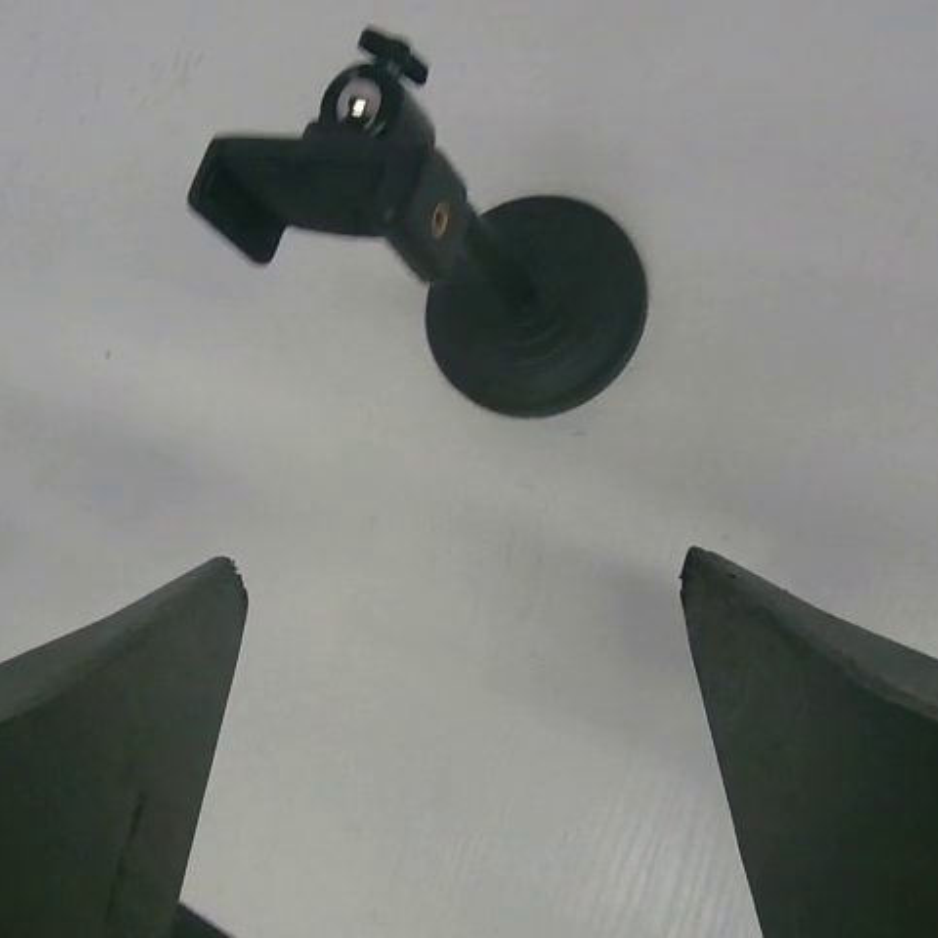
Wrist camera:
| fingertip-to-small black disc-based stand @ (538, 307) lateral offset | 34 millimeters right |
